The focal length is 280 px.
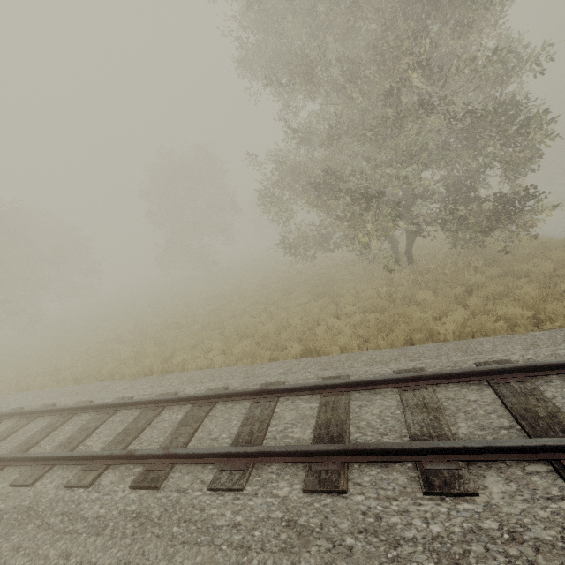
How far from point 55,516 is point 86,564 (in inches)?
50.1

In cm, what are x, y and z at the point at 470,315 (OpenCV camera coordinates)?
(542, 96, 816)

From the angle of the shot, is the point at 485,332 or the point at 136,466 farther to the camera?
the point at 485,332

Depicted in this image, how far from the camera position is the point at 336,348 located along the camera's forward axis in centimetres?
746

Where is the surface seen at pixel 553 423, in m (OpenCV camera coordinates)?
(3.39, 1.77, 3.54)

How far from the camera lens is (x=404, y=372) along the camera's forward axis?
17.4 ft

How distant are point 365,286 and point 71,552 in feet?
36.2

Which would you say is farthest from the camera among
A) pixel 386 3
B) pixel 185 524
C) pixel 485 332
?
pixel 386 3

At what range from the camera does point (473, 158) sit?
38.2 ft

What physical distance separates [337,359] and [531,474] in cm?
402

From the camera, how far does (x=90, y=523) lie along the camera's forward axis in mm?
4055

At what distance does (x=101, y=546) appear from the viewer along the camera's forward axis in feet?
12.2

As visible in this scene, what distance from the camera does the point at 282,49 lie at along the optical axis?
1063cm

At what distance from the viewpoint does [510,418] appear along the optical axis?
3830 millimetres

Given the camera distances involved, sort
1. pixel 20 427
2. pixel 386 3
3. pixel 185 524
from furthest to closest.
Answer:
pixel 386 3
pixel 20 427
pixel 185 524

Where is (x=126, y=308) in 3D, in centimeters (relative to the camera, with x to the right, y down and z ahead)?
(-1433, 240, 2598)

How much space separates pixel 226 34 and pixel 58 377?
1589 cm

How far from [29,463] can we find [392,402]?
23.0 feet

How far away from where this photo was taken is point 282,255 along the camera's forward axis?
108 ft

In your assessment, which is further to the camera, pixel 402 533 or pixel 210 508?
pixel 210 508

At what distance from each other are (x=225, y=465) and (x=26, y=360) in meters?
17.1

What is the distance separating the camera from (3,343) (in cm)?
2362

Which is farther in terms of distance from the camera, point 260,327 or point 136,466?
point 260,327
